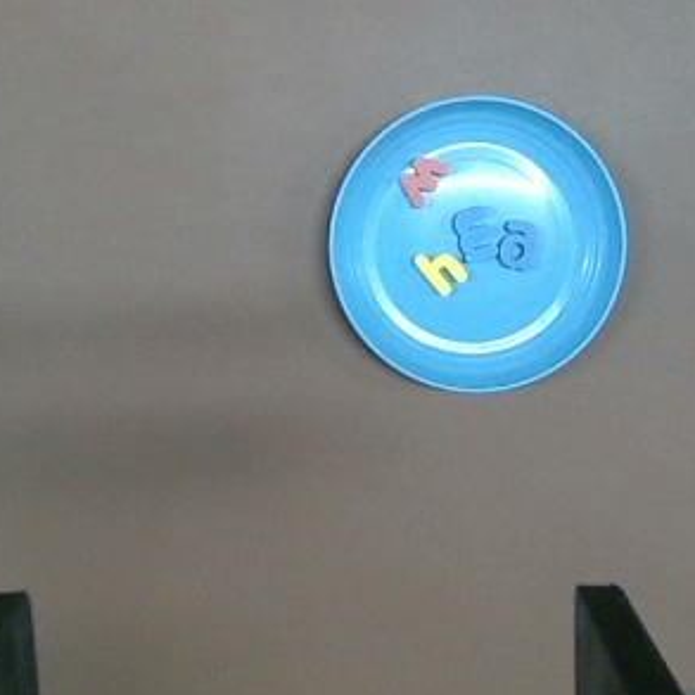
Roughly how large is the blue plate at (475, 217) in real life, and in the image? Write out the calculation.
Physical span ≈ 19.6 cm
Opposite edges: (330, 244), (625, 244)
Apparent span = 625 − 330 = 295 px
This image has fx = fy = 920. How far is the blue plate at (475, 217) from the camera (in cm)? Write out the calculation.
Distance = focal length × physical span ÷ apparent span = 920 × 19.6 ÷ 295 = 61.1 cm
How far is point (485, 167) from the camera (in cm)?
62.4
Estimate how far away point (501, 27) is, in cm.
62.1
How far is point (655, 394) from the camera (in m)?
0.643
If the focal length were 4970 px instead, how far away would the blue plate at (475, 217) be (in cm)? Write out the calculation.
Distance = focal length × physical span ÷ apparent span = 4970 × 19.6 ÷ 295 = 330.2 cm
